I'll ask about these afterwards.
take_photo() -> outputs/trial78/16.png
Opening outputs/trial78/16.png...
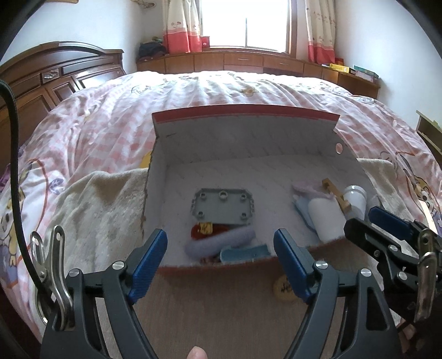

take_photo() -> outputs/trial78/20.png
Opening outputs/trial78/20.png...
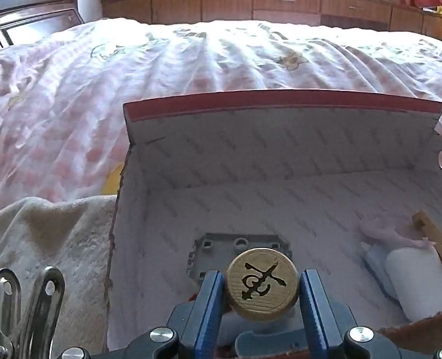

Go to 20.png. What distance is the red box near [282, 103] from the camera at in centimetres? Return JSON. {"answer_cm": 21.7}
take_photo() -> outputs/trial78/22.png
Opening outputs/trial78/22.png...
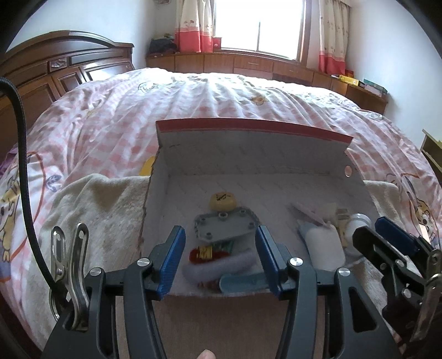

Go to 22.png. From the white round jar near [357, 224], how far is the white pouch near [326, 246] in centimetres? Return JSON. {"answer_cm": 6.3}
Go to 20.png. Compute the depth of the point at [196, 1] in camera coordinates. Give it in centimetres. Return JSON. {"answer_cm": 198.1}
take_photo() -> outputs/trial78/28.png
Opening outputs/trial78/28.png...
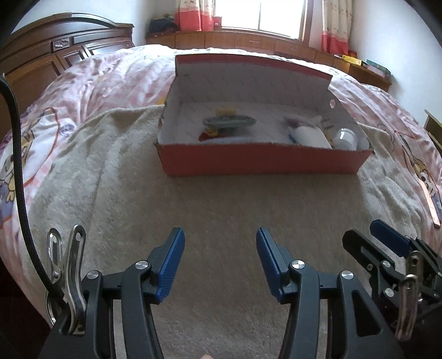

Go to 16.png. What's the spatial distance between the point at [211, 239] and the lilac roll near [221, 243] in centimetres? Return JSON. {"answer_cm": 1.0}
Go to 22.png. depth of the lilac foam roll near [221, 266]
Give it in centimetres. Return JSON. {"answer_cm": 14.2}
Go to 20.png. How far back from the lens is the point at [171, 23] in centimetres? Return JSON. {"answer_cm": 206.5}
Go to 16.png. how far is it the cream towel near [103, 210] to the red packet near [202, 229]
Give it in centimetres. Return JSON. {"answer_cm": 15.9}
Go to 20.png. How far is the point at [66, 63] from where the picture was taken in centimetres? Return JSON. {"answer_cm": 62.1}
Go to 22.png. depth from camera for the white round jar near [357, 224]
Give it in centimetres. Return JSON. {"answer_cm": 15.9}
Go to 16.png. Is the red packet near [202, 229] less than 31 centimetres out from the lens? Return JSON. {"answer": true}
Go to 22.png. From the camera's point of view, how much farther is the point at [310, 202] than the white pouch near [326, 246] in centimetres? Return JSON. {"answer_cm": 7.4}
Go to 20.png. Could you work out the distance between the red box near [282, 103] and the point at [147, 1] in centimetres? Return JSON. {"answer_cm": 227.4}
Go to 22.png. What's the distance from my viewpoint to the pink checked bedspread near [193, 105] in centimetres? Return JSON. {"answer_cm": 38.7}
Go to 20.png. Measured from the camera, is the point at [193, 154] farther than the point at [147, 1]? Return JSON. {"answer": false}
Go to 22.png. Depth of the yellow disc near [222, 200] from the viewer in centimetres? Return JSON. {"answer_cm": 19.3}
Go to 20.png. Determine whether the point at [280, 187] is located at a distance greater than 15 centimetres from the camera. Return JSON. {"answer": true}
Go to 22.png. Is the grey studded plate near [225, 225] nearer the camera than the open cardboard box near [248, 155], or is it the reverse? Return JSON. {"answer": "grey studded plate"}
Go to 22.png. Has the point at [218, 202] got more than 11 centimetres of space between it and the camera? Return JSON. {"answer": true}
